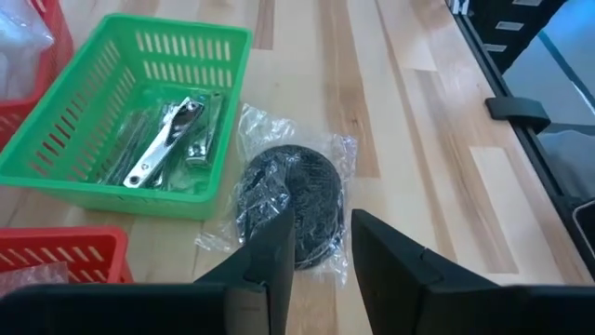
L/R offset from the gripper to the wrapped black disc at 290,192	1.7 cm to the left.
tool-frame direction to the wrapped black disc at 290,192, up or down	Down.
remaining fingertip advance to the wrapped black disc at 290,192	9.7 cm.
